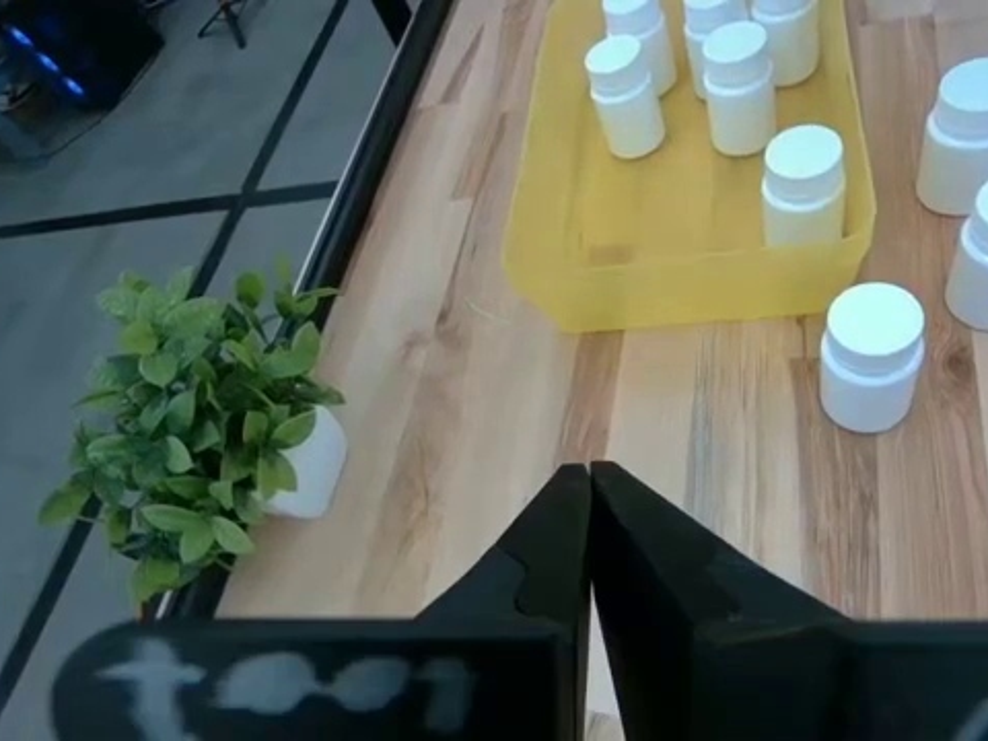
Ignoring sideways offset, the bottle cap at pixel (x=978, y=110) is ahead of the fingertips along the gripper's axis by 229 mm.
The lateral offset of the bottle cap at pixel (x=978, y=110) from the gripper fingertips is 192 mm to the right.
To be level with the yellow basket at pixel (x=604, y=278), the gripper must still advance 252 mm.
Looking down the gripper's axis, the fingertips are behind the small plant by 200 mm.
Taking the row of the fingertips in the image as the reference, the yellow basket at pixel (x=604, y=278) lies above it.
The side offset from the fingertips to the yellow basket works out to 26 mm to the right.
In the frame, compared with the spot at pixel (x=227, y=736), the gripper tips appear higher.
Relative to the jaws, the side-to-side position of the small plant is 168 mm to the left.
